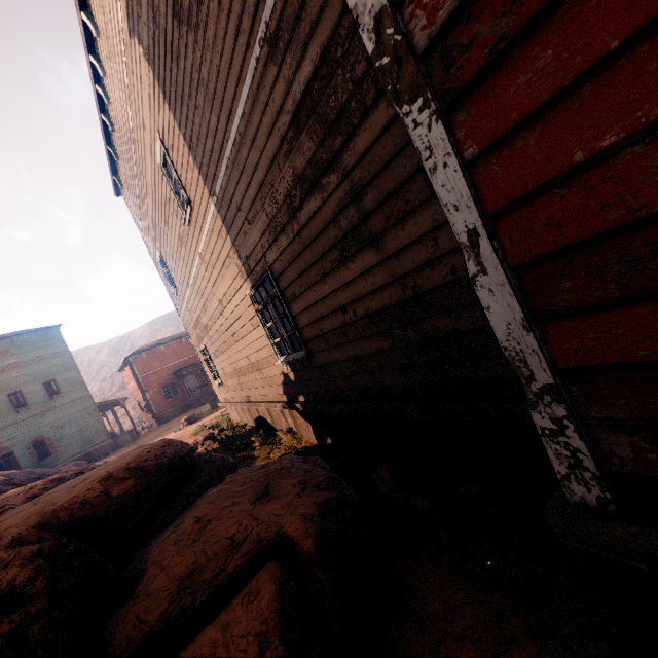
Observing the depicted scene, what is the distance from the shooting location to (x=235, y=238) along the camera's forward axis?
578 centimetres

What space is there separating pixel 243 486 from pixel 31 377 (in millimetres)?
29900

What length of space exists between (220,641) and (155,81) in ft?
26.2

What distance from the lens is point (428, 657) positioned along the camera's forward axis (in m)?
2.06

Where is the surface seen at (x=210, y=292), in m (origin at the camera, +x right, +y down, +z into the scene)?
(-3.12, -0.96, 8.65)

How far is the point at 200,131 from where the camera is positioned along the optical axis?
5277mm

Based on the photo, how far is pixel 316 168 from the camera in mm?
3355

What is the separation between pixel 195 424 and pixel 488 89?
70.1 feet

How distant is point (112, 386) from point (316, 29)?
78.0 meters

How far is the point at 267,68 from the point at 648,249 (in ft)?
12.4

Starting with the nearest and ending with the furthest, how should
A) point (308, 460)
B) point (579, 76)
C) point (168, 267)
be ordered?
1. point (579, 76)
2. point (308, 460)
3. point (168, 267)

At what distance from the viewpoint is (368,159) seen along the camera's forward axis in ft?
9.13

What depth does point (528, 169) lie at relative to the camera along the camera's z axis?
3.55ft

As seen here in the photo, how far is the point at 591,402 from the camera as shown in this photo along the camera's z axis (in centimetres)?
120

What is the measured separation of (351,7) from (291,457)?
4350 mm

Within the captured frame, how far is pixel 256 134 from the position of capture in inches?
158

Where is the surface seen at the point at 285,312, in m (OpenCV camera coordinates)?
(-0.72, -0.28, 5.45)

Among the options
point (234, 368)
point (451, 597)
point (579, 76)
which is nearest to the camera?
point (579, 76)

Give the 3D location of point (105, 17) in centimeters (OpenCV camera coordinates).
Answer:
(-473, -658, 696)

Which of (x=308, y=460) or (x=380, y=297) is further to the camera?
(x=308, y=460)

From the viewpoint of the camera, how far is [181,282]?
11172 millimetres

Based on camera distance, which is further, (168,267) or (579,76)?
(168,267)

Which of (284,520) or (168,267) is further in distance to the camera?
(168,267)
